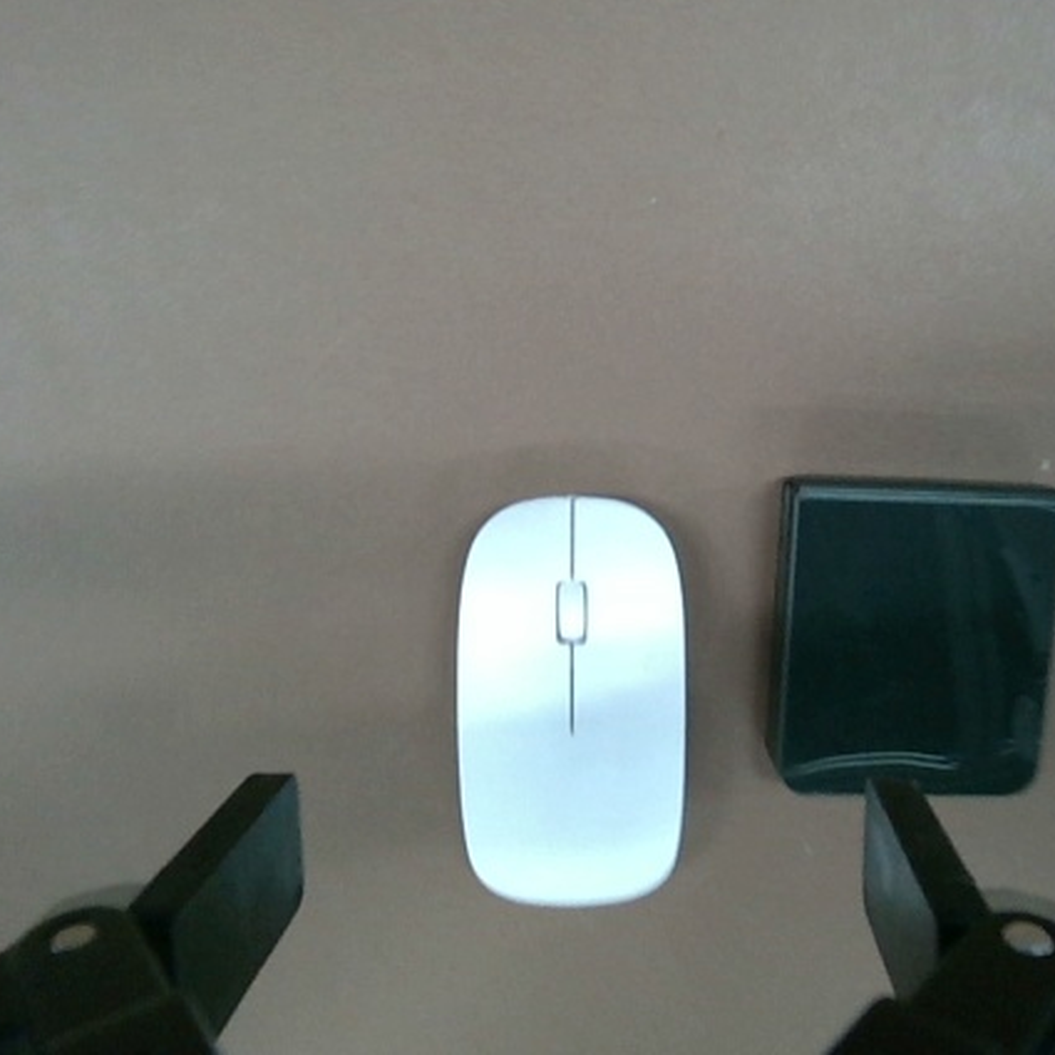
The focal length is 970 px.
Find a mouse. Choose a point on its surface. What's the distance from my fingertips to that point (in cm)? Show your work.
Where the fingertips would meet: at (582, 833), depth ≈ 16.4 cm
Mouse: at (572, 597), depth ≈ 23.2 cm
Ahead = object depth - fingertip depth = 23.2 - 16.4 = 6.8 cm
Right of the fingertips ≈ -0.7 cm
Down from the fingertips ≈ -3.2 cm
Total distance = sqrt(ahead^2 + right^2 + down^2) = sqrt(6.8^2 + (-0.7)^2 + (-3.2)^2) = 7.5 cm
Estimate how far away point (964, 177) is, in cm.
24.5
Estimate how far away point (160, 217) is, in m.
0.24
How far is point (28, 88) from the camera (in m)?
0.23
